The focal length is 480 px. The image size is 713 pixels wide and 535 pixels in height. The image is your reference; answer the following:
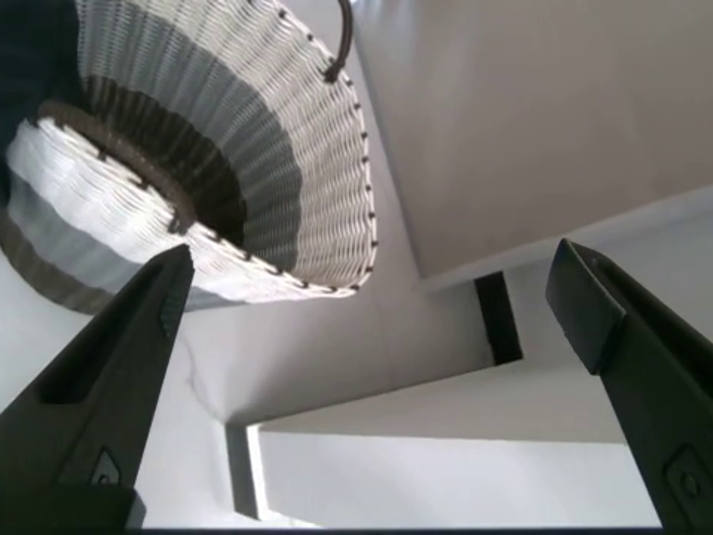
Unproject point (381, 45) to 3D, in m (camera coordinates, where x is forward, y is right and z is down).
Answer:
(1.241, 0.061, -0.574)

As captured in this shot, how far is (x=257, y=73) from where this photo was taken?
0.635m

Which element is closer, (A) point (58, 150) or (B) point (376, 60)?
(A) point (58, 150)

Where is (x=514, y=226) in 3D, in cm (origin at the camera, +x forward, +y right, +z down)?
(103.6, 33.2, -8.8)

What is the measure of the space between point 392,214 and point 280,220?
55.3cm

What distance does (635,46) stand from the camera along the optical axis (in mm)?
864

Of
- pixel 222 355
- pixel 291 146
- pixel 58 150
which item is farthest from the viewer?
pixel 222 355

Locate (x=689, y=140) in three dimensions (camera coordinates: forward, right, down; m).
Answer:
(0.819, 0.554, -0.212)

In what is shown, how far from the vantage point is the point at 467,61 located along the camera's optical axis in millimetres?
1082

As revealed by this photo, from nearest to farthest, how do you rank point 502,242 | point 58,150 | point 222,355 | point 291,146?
point 58,150 → point 291,146 → point 222,355 → point 502,242

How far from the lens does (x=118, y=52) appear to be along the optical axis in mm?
650

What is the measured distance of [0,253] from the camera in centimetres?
67.6

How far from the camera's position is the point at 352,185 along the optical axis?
0.581 metres

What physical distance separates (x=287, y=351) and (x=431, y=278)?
0.420 m

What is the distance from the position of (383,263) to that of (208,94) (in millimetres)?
593

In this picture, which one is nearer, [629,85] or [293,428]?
[293,428]

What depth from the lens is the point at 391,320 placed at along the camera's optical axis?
1121 mm

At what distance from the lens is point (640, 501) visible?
32.9 cm

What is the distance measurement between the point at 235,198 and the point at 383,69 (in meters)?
0.664

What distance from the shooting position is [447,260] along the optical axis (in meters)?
1.154

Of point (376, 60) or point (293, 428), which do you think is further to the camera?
point (376, 60)

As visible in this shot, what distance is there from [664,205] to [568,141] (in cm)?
20.9

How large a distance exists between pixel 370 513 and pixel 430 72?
97.2 centimetres
